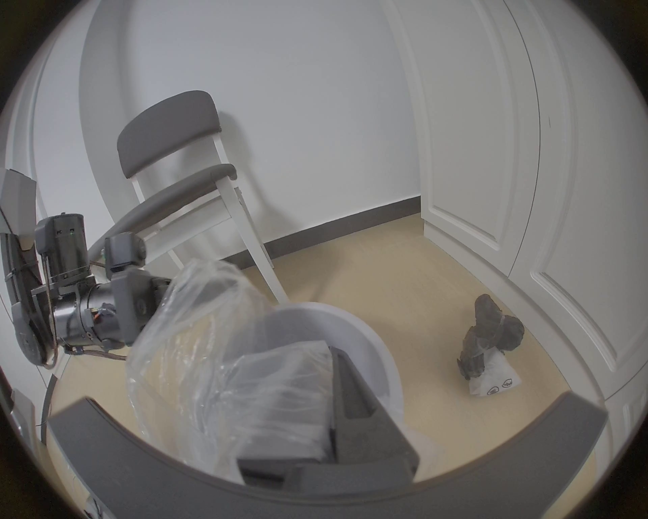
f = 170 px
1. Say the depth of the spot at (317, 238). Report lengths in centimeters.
83.3 cm
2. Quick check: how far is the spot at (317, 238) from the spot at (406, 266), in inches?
16.9 in
